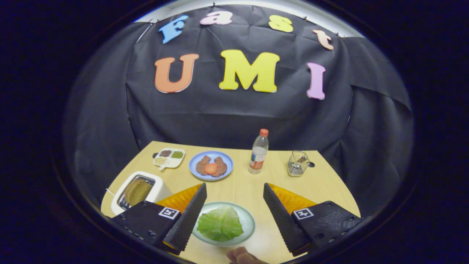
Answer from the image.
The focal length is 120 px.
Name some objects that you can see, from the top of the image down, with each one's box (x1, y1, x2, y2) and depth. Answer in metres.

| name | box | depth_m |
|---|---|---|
| yellow letter M | [219, 50, 280, 93] | 0.589 |
| orange letter U | [155, 54, 199, 93] | 0.573 |
| plastic bottle | [248, 129, 269, 174] | 0.441 |
| white divided dish | [153, 148, 185, 170] | 0.487 |
| blue plate | [189, 151, 233, 181] | 0.567 |
| brown meat patty | [196, 155, 211, 176] | 0.496 |
| brown meat patty | [212, 157, 227, 177] | 0.503 |
| tomato slice | [205, 163, 217, 175] | 0.480 |

